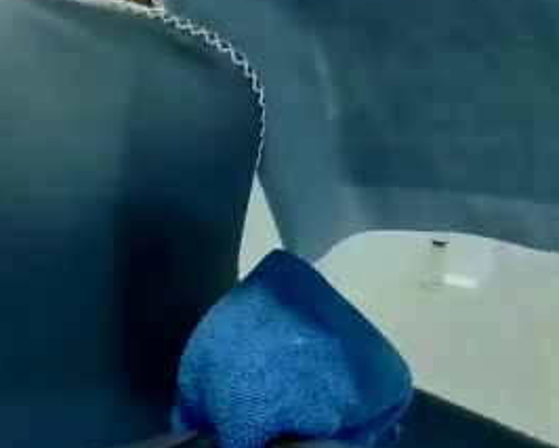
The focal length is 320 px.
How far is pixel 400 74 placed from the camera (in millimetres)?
208

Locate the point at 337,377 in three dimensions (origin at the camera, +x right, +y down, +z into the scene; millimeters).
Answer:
(23, 56, 108)

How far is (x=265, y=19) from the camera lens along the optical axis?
208 millimetres

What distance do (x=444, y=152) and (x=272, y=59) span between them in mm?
142

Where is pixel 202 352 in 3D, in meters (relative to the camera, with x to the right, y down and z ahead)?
(-0.027, 0.046, 0.106)

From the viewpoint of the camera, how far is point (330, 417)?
100mm

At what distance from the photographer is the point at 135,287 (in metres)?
0.201

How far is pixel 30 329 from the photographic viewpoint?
15.2 centimetres

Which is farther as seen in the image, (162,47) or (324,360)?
(162,47)

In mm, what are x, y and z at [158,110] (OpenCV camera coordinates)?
(-78, -77, 197)

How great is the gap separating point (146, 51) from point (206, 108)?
0.182 feet

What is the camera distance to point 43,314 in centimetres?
15.8

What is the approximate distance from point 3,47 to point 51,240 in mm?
133

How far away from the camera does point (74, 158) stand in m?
0.173

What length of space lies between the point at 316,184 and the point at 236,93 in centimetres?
11.7

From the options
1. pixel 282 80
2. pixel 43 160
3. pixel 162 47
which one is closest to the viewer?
pixel 43 160

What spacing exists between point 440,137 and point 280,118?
0.118 m

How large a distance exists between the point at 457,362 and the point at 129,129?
0.785m

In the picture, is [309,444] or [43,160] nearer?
[309,444]

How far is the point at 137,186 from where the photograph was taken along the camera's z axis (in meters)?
0.197

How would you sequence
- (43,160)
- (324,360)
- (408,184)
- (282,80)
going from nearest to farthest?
(324,360) → (43,160) → (282,80) → (408,184)

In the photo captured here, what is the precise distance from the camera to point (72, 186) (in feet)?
0.566
